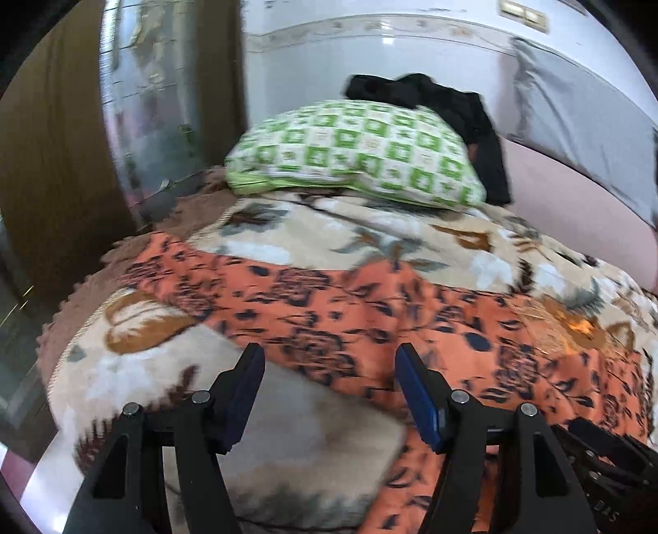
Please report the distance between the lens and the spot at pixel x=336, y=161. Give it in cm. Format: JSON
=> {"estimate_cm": 41.3}
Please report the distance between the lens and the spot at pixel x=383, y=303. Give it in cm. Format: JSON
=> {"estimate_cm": 24.6}
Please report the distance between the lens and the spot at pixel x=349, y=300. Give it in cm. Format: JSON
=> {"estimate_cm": 27.4}
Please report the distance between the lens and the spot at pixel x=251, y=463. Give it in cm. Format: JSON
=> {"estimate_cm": 15.1}
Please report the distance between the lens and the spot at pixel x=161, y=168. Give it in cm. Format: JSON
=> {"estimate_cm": 67.1}
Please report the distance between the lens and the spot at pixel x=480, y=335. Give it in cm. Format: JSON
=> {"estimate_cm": 21.4}
